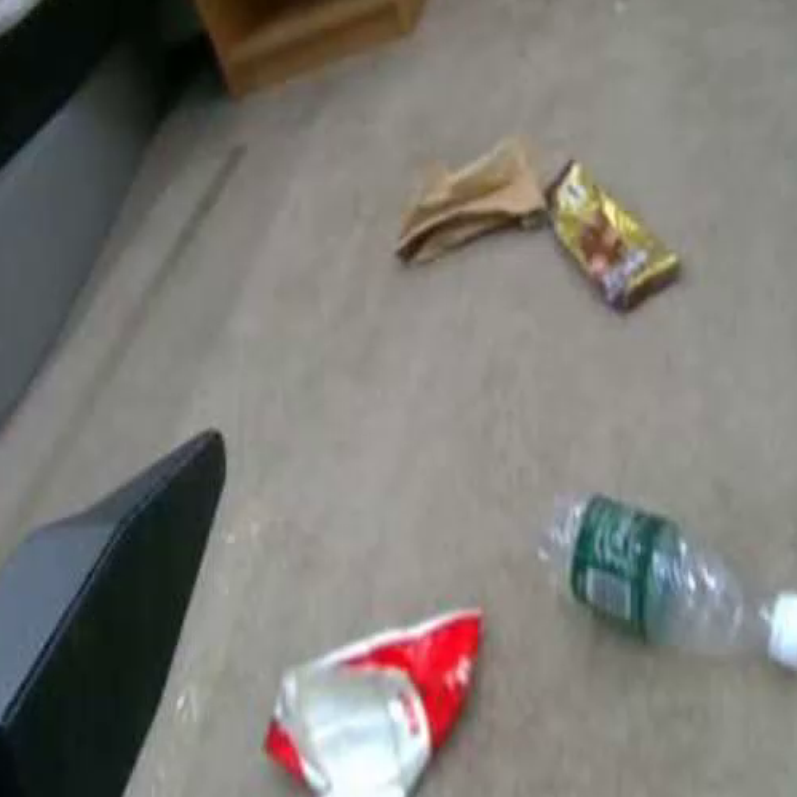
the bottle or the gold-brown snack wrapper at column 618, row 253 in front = bottle
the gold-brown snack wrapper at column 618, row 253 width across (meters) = 0.07
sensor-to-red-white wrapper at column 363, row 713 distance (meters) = 0.54
